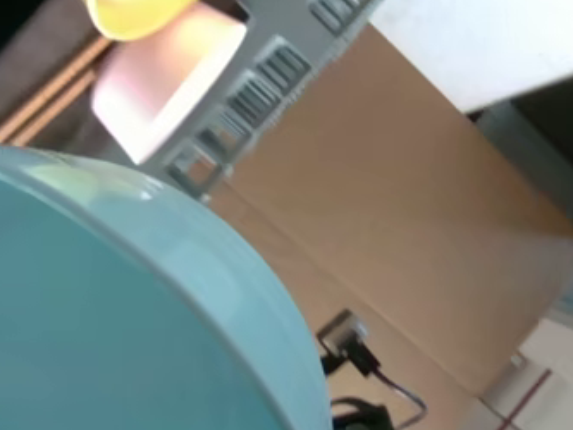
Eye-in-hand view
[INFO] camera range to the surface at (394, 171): 110.3 centimetres
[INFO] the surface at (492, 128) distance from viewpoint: 116.5 centimetres
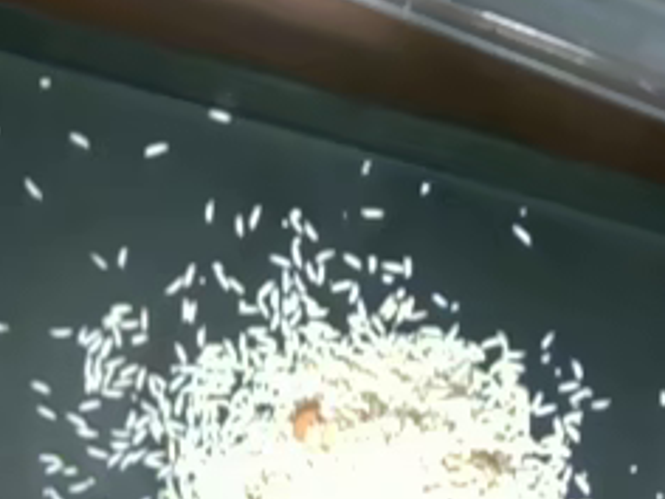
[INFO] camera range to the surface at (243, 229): 27.1 centimetres
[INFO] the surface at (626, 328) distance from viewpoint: 27.2 centimetres
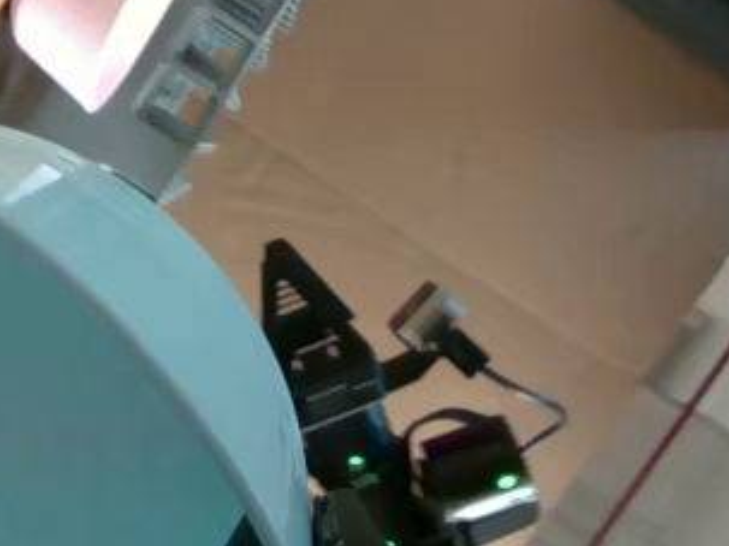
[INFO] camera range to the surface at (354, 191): 105.8 centimetres
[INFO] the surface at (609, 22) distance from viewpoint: 108.5 centimetres
